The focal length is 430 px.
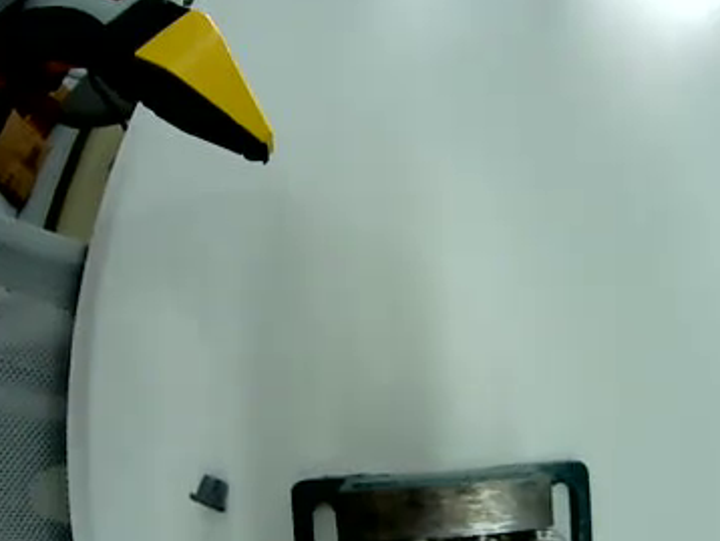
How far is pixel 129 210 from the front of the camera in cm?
26.6

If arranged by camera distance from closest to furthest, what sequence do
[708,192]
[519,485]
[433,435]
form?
[519,485] → [433,435] → [708,192]

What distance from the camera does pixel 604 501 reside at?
150mm

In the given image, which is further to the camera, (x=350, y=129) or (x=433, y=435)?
(x=350, y=129)

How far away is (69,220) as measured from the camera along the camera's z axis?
51.68 inches

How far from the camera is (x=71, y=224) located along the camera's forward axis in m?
1.30

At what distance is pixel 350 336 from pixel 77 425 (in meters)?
0.18

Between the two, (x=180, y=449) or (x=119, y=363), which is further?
(x=119, y=363)

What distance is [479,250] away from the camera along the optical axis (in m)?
0.21

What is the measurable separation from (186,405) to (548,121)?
0.885ft

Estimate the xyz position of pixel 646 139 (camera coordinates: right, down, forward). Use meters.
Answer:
(0.185, -0.102, 0.234)

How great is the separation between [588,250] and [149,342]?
24.5 cm

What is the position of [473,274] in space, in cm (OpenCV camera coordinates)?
(5.6, 0.1, 20.7)

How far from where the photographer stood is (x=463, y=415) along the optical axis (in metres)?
0.18

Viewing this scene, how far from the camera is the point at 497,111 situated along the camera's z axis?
0.830ft

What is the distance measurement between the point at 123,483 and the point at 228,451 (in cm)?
7.3

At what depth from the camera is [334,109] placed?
270 mm

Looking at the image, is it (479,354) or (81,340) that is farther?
(81,340)

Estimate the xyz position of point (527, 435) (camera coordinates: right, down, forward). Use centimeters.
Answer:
(7.6, 7.2, 17.0)

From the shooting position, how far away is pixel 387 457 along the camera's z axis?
17.6 centimetres

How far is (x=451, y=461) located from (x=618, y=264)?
13.7cm

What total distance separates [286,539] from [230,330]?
4.26 inches

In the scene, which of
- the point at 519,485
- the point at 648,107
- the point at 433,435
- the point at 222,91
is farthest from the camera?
the point at 648,107
